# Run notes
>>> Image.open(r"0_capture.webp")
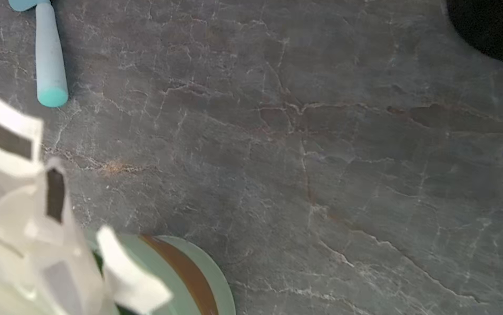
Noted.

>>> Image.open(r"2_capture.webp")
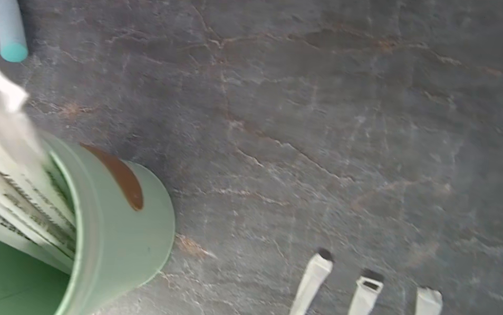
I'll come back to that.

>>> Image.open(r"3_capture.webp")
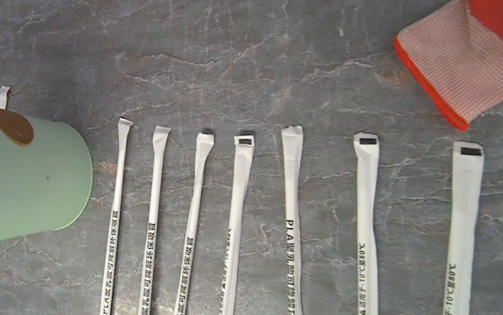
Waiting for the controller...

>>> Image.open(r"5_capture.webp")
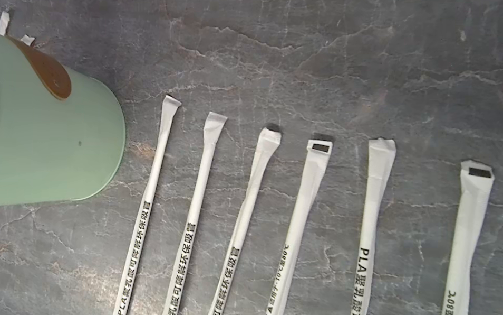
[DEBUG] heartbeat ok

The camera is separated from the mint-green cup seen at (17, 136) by 17 centimetres.
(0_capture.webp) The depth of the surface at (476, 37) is 27 centimetres.
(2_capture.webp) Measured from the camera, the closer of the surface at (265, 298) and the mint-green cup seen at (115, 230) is the mint-green cup seen at (115, 230).
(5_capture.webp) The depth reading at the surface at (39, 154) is 19 centimetres.
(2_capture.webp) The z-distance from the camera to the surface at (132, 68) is 31 centimetres.
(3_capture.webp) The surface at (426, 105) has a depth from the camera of 27 centimetres.
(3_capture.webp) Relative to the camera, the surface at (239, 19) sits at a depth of 30 centimetres.
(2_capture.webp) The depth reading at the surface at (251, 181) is 30 centimetres.
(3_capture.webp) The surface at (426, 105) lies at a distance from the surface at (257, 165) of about 11 centimetres.
